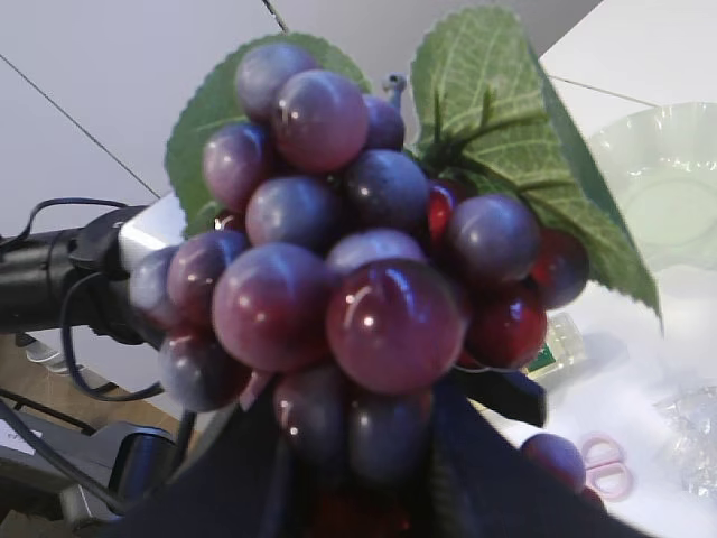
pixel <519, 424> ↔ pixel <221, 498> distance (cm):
52.0
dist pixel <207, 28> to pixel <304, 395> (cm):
108.1
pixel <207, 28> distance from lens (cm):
103.6
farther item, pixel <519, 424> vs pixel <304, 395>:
pixel <519, 424>
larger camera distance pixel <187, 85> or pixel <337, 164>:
pixel <187, 85>
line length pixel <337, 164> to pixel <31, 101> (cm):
115.2
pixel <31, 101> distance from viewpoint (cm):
104.4
